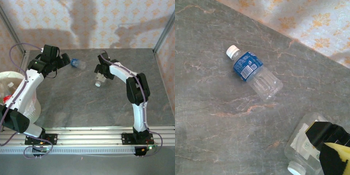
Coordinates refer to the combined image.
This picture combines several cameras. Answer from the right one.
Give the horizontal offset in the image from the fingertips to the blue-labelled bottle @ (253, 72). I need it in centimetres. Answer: 2.1 to the right
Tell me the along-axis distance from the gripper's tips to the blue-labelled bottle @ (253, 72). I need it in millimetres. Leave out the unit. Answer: 271
